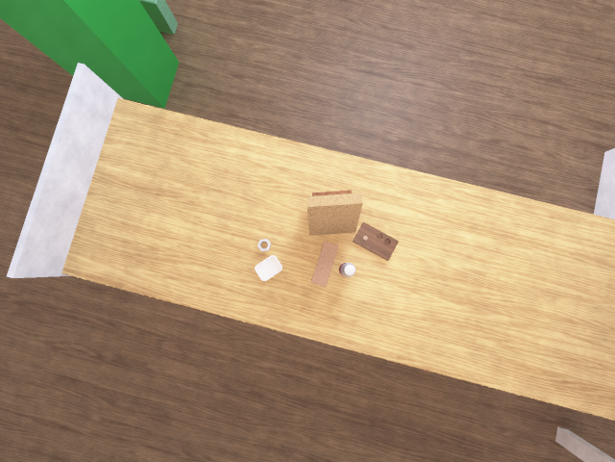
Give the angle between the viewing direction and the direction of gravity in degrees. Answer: 6 degrees.
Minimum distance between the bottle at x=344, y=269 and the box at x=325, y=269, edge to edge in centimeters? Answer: 2.6 cm.
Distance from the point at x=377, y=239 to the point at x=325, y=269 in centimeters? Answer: 20.4 cm.
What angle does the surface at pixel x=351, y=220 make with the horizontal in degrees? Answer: 73 degrees.
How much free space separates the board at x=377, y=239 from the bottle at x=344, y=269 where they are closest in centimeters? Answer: 6.9 cm.
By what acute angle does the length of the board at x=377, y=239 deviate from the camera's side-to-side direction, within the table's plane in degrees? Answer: 29 degrees.
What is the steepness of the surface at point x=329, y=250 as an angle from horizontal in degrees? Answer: 0 degrees.
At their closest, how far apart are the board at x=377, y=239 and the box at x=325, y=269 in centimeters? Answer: 5.2 cm.
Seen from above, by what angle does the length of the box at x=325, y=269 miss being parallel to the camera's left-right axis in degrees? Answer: 72 degrees.
